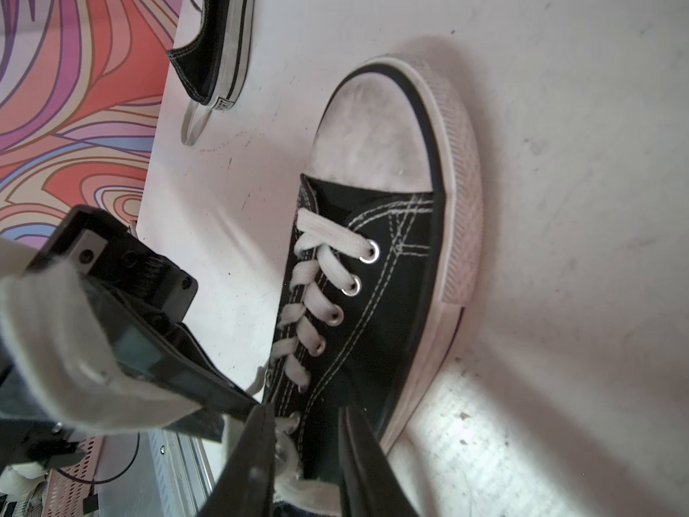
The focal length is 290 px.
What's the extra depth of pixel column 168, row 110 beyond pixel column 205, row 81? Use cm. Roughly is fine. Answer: around 19 cm
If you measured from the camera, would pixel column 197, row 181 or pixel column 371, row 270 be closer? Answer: pixel column 371, row 270
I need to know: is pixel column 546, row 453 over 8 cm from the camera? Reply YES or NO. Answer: YES
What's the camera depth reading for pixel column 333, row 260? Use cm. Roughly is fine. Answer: around 13 cm
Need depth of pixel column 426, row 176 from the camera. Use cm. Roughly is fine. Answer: around 11 cm
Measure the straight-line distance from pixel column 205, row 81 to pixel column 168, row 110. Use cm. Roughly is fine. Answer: around 25 cm
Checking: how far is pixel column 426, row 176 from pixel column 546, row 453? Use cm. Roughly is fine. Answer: around 10 cm
